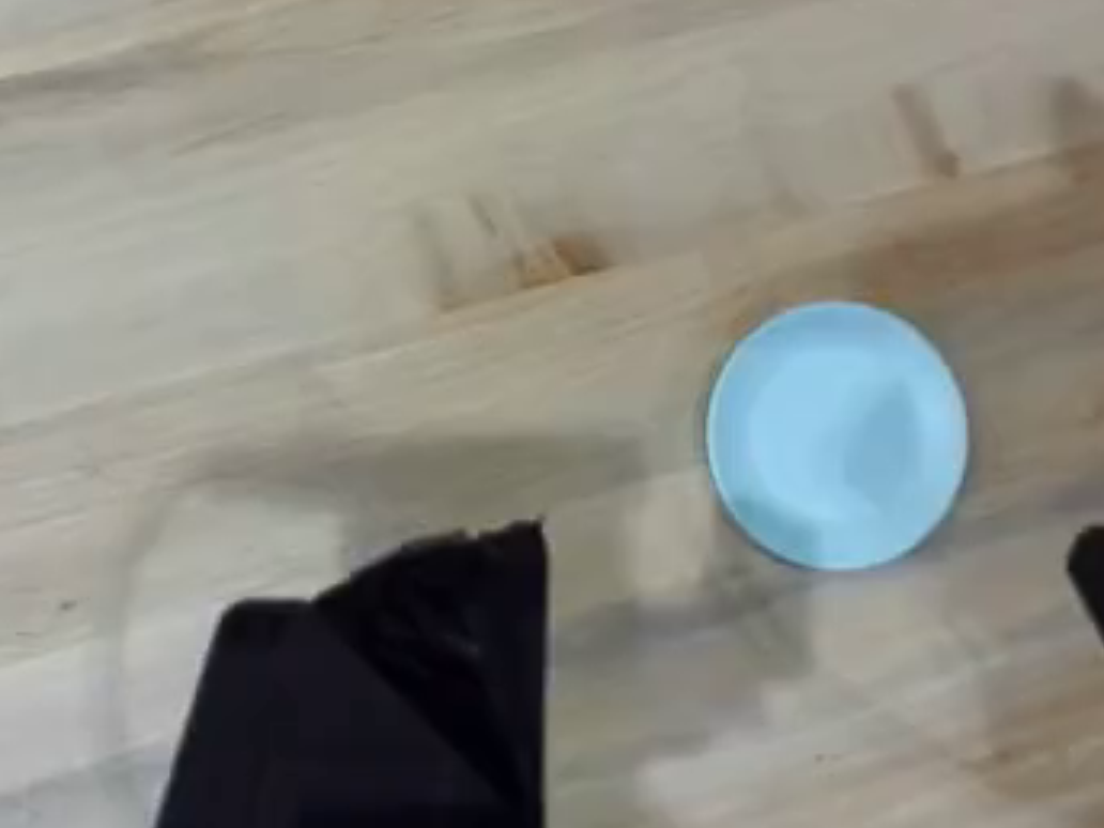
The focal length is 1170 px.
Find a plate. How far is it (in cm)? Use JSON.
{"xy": [836, 418], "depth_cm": 50.3}
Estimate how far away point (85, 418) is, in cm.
47.2
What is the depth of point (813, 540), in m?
0.499
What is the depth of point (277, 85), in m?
0.487
